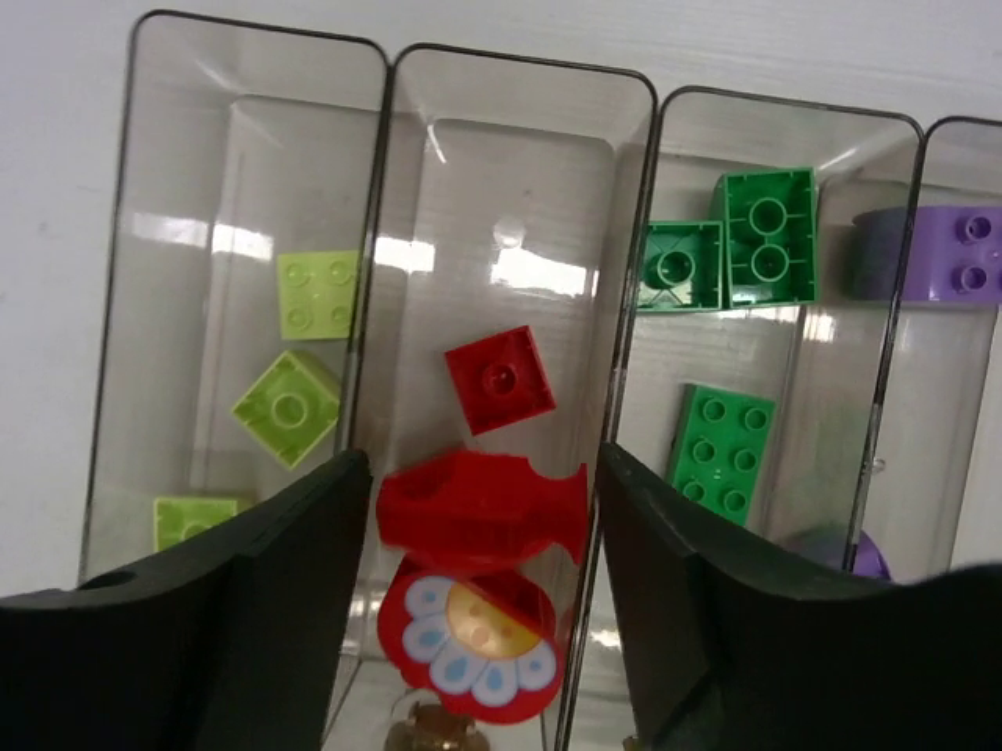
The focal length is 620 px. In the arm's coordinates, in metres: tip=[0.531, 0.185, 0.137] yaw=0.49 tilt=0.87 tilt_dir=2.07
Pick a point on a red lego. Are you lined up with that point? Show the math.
Red lego: at (498, 376)
Spot straight below the gripper: (493, 432)
Offset right in the picture ≈ 0.001 m
Offset up in the picture ≈ 0.020 m
Picture right, in the arm's axes = (cos(yaw), sin(yaw)) = (cos(0.49), sin(0.49)) = (0.882, 0.471)
Picture up, in the arm's axes = (-sin(yaw), cos(yaw)) = (-0.471, 0.882)
Move = offset right * picture right + offset up * picture up = 0.001 * (0.882, 0.471) + 0.020 * (-0.471, 0.882) = (-0.009, 0.018) m
New position = tip + move = (0.531, 0.185) + (-0.009, 0.018) = (0.522, 0.203) m
Distance to move = sqrt((-0.009)^2 + 0.018^2) = 0.02012 m
Lined up (within 0.02 m)? 0.02012 >= 0.02, so no
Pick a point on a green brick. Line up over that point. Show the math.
Green brick: at (722, 434)
Spot straight below the gripper: (493, 432)
Offset right in the picture ≈ 0.086 m
Offset up in the picture ≈ -0.003 m
Picture right, in the arm's axes = (cos(yaw), sin(yaw)) = (cos(0.49), sin(0.49)) = (0.882, 0.471)
Picture up, in the arm's axes = (-sin(yaw), cos(yaw)) = (-0.471, 0.882)
Move = offset right * picture right + offset up * picture up = 0.086 * (0.882, 0.471) + (-0.003) * (-0.471, 0.882) = (0.077, 0.038) m
New position = tip + move = (0.531, 0.185) + (0.077, 0.038) = (0.608, 0.223) m
Distance to move = sqrt(0.077^2 + 0.038^2) = 0.086 m
Lined up before the move (within 0.02 m)? 0.086 >= 0.02, so no
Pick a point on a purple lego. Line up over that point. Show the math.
Purple lego: at (955, 258)
Spot straight below the gripper: (493, 432)
Offset right in the picture ≈ 0.153 m
Offset up in the picture ≈ 0.057 m
Picture right, in the arm's axes = (cos(yaw), sin(yaw)) = (cos(0.49), sin(0.49)) = (0.882, 0.471)
Picture up, in the arm's axes = (-sin(yaw), cos(yaw)) = (-0.471, 0.882)
Move = offset right * picture right + offset up * picture up = 0.153 * (0.882, 0.471) + 0.057 * (-0.471, 0.882) = (0.108, 0.122) m
New position = tip + move = (0.531, 0.185) + (0.108, 0.122) = (0.639, 0.307) m
Distance to move = sqrt(0.108^2 + 0.122^2) = 0.163 m
Lined up before the move (within 0.02 m)? 0.163 >= 0.02, so no
